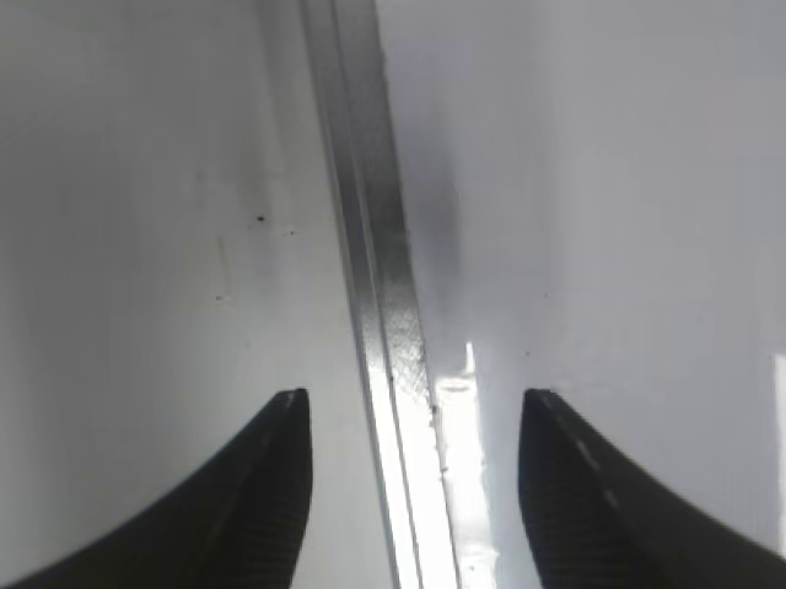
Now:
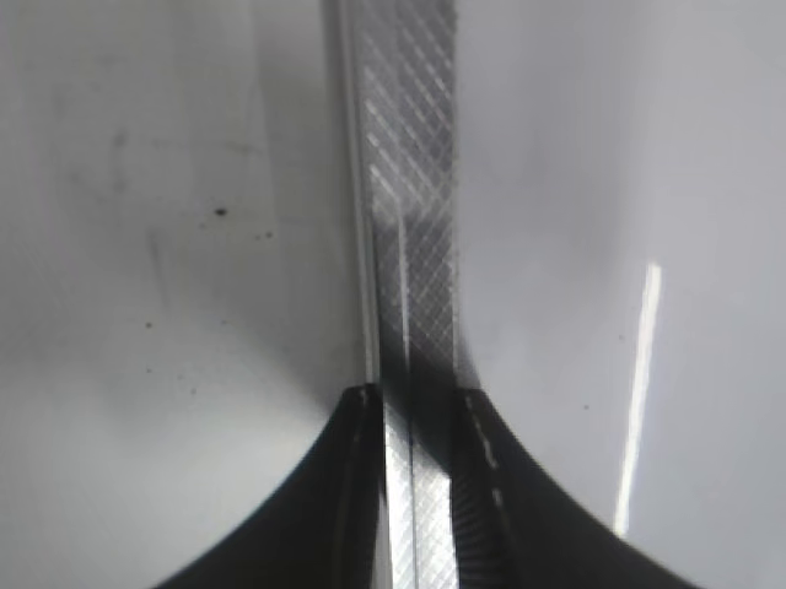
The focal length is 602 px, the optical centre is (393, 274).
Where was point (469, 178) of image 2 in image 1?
[419, 182]
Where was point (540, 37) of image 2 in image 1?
[456, 87]
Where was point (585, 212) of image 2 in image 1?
[508, 204]
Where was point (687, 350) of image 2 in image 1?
[615, 312]
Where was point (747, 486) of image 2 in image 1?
[704, 443]
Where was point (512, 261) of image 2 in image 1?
[459, 242]
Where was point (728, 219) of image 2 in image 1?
[625, 205]
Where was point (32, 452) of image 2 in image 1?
[138, 384]
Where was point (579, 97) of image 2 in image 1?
[490, 124]
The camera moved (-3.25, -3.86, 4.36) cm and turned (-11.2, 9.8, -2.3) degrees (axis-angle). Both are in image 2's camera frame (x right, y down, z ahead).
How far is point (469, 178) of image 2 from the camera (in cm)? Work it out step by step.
Same point in image 1: (419, 182)
Lens distortion: small
Corrected for the turn = (419, 182) rotated by (11.2, -9.8, 2.3) degrees = (320, 54)
Disparity in x = 320 - 469 = -149 px
Pixels from centre = 320 - 393 = -73 px
Depth = (focal length * move right - pixels from centre * move ahead) / disparity = (602 * (-3.25) - (-73) * 4.36) / (-149) = (-1956.5 - (-318.28)) / (-149) = -1638.22 / (-149) = 11.0 cm
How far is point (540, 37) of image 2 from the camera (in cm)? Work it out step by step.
Same point in image 1: (456, 87)
Lens distortion: small
Corrected for the turn = (456, 87) rotated by (11.2, -9.8, 2.3) degrees = (364, -50)
Disparity in x = 364 - 540 = -176 px
Pixels from centre = 364 - 393 = -29 px
Depth = (focal length * move right - pixels from centre * move ahead) / disparity = (602 * (-3.25) - (-29) * 4.36) / (-176) = (-1956.5 - (-126.44)) / (-176) = -1830.06 / (-176) = 10.4 cm
